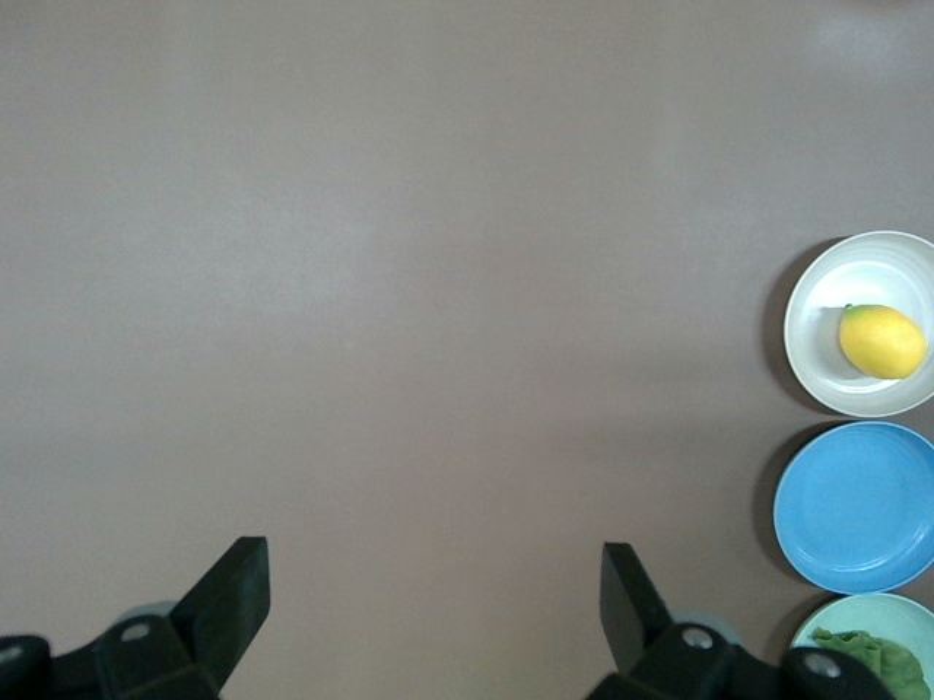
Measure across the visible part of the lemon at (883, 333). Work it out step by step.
Physical size ~ 7.1 cm
Opposite edges: (873, 376), (890, 309)
Apparent size = sqrt((890 - 873)**2 + (376 - 309)**2) = 69 px
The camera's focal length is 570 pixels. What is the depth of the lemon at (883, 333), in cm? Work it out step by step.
Distance = focal length * physical size / apparent size = 570 * 7.1 / 69 = 58.7 cm
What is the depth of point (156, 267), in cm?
60.2
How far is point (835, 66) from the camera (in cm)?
59.2
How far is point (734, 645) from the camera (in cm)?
10.5
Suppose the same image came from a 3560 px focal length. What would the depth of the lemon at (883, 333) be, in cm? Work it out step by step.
Distance = focal length * physical size / apparent size = 3560 * 7.1 / 69 = 366.3 cm
